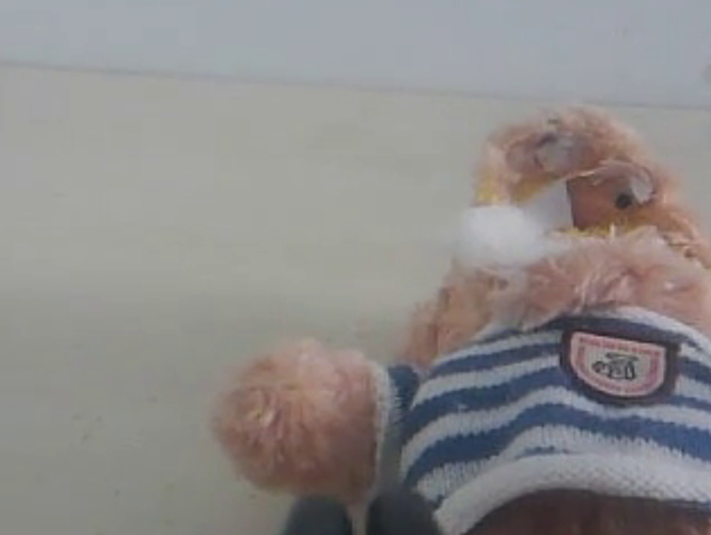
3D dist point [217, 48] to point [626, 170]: 33.5cm
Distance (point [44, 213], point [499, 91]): 27.3cm
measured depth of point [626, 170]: 38.0cm
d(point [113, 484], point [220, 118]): 29.2cm
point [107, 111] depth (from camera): 62.1cm
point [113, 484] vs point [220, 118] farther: point [220, 118]
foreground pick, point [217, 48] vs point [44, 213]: point [44, 213]
